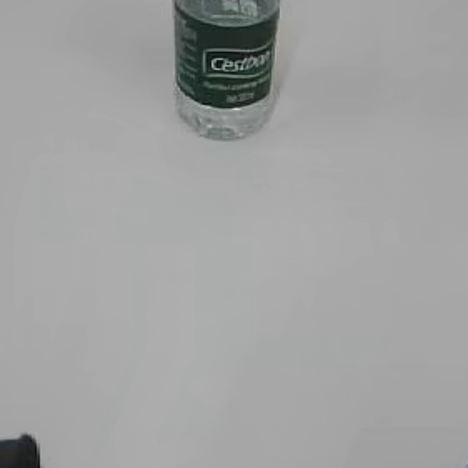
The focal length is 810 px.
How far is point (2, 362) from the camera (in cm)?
39.1
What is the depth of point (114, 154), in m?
0.482
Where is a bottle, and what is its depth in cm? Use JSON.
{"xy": [224, 49], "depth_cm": 44.1}
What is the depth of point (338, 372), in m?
0.398
